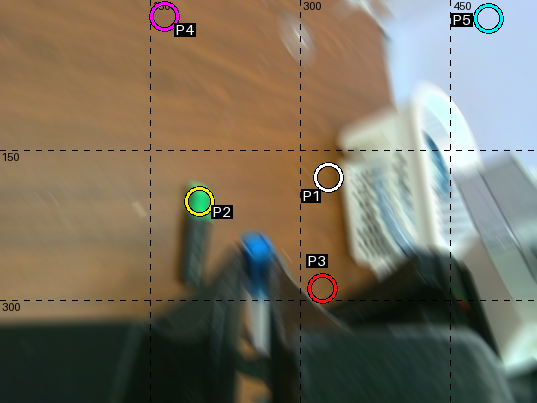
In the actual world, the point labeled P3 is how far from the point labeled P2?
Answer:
9.8 inches
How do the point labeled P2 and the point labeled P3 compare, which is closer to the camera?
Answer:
The point labeled P2
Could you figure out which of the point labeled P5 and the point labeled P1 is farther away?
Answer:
The point labeled P5
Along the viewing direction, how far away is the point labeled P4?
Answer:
14.9 inches
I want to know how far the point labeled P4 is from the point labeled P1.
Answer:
13.1 inches
